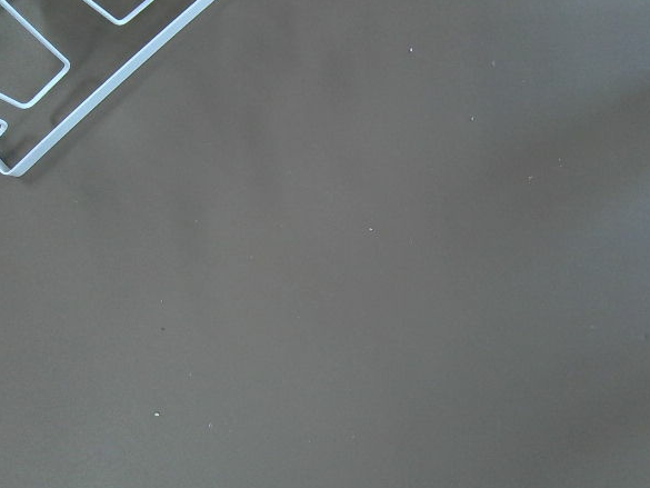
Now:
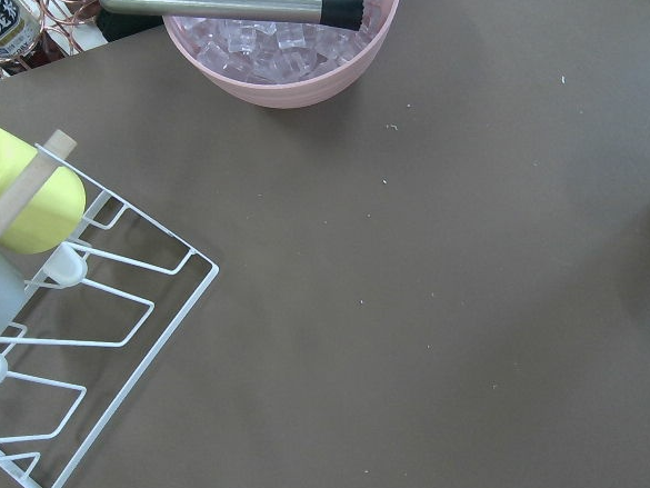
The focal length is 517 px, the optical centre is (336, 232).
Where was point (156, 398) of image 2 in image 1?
[150, 98]
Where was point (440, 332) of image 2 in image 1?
[490, 107]
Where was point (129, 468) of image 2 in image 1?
[109, 167]
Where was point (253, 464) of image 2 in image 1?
[251, 195]
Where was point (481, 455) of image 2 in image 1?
[495, 243]
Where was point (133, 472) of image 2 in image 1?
[113, 173]
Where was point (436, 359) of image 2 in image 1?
[477, 135]
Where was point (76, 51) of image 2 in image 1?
out of view
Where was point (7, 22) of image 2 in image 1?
out of view
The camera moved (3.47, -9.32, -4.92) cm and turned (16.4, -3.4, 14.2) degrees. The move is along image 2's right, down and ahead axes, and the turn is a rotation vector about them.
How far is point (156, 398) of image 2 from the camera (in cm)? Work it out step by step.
In image 1: (150, 98)
Lens distortion: small
Corrected for the turn = (150, 98) rotated by (-16.4, 3.4, -14.2) degrees = (179, 292)
Disparity in y = 292 - 398 = -106 px
Pixels from centre = 292 - 232 = 60 px
Depth = (focal length × move down - pixels from centre × move ahead) / disparity = (517 × (-9.32) - 60 × (-4.92)) / (-106) = (-4818.44 - (-295.2)) / (-106) = -4523.24 / (-106) = 42.7 cm
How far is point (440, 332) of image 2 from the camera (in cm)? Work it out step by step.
In image 1: (490, 107)
Lens distortion: small
Corrected for the turn = (490, 107) rotated by (-16.4, 3.4, -14.2) degrees = (501, 218)
Disparity in y = 218 - 332 = -114 px
Pixels from centre = 218 - 232 = -14 px
Depth = (focal length × move down - pixels from centre × move ahead) / disparity = (517 × (-9.32) - (-14) × (-4.92)) / (-114) = (-4818.44 - 68.88) / (-114) = -4887.32 / (-114) = 42.9 cm
